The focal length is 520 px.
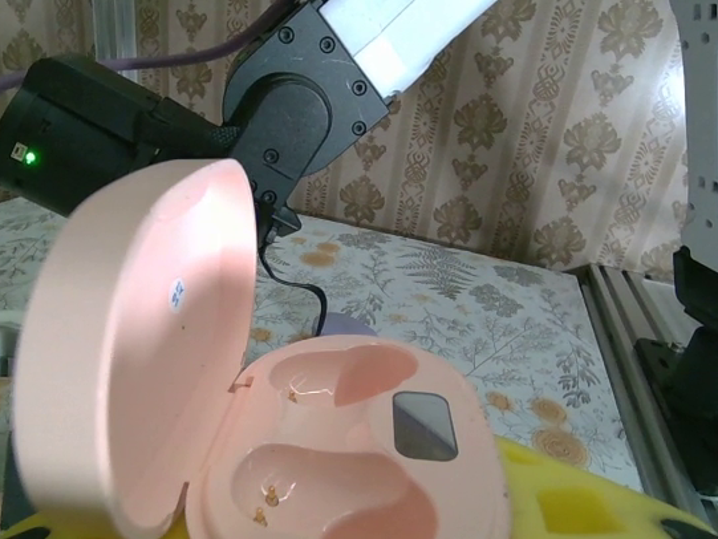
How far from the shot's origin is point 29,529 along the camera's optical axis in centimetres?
6.0

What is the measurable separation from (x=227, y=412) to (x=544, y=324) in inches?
19.93

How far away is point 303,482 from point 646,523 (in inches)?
1.65

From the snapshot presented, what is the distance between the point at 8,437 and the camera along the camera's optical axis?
29.6cm

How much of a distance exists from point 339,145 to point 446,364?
0.162 m

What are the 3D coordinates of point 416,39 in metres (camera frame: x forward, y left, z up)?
(0.228, -0.025, 0.101)

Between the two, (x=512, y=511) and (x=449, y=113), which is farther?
(x=449, y=113)

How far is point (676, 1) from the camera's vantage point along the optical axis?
299 millimetres

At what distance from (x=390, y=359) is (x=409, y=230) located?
0.678m

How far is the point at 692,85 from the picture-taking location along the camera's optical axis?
1.026 feet

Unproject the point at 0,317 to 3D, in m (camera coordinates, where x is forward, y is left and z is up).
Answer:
(0.221, 0.158, -0.021)

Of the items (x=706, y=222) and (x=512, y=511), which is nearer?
(x=512, y=511)

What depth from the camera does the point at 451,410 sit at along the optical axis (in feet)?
0.252

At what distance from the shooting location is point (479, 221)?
73.1 centimetres

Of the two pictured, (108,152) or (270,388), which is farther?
(108,152)

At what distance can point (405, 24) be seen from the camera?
22.5cm

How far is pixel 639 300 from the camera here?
2.037 ft

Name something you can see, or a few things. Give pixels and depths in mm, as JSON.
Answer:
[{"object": "pink case", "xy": [352, 489], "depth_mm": 65}]
